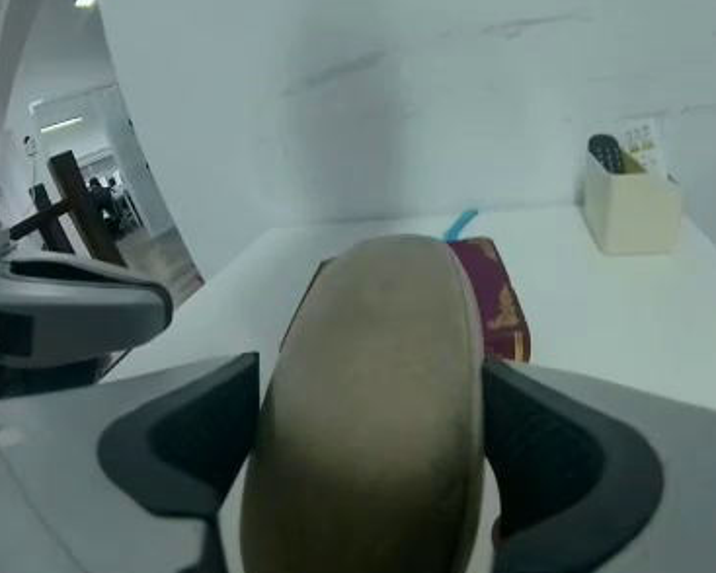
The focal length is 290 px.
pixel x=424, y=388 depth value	7.8cm
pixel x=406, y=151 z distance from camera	44.5cm
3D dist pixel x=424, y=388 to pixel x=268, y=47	58.2cm
